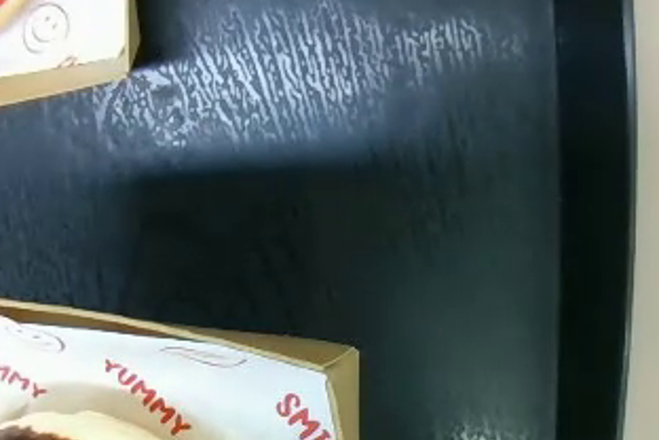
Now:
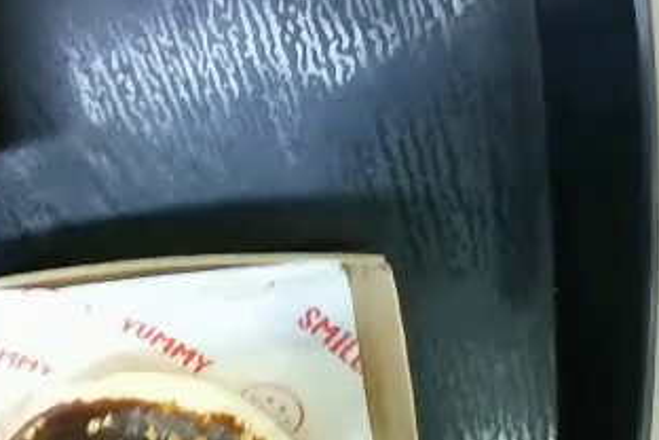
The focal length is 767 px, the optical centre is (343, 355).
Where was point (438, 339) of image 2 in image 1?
[471, 233]
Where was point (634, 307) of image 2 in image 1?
[620, 201]
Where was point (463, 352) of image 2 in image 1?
[490, 244]
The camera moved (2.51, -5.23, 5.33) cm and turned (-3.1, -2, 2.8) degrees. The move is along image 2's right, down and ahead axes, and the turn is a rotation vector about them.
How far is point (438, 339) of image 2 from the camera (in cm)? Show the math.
Match in image 1: (471, 233)
Lens distortion: small
With the camera's turn undone = (471, 233) rotated by (3.1, 2, -2.8) degrees = (493, 182)
Disparity in y = 182 - 339 = -157 px
Pixels from centre = 182 - 355 = -173 px
Depth = (focal length * move down - pixels from centre * move ahead) / disparity = (767 * (-5.23) - (-173) * 5.33) / (-157) = (-4011.41 - (-922.09)) / (-157) = -3089.32 / (-157) = 19.7 cm
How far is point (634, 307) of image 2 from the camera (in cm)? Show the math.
Match in image 1: (620, 201)
Lens distortion: too large to triangulate
Estimated depth ~ 16.1 cm
